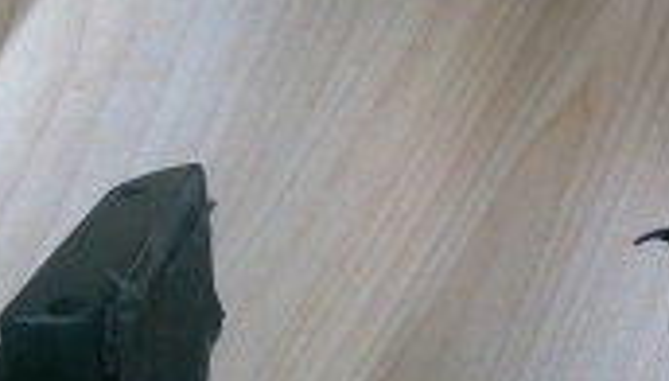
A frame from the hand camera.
Question: What's the distance from my viewpoint to point (449,347)? Give it in cm. Tell me briefly.
Answer: Roughly 16.7 centimeters.

Question: the depth at point (196,141)? Give it in cm. Tell me briefly.
Answer: 18.4 centimeters, roughly.

Question: is point (573,262) closer than 35 centimeters to the camera
Answer: Yes.

Question: For the log: distance between point (196,141) and point (278,134)? Give it in cm. Tell me briefly.
Answer: That's roughly 1.7 centimeters.

Question: Report the depth value at point (141,71). Give it in cm. Tell me briefly.
Answer: Close to 19.0 centimeters.

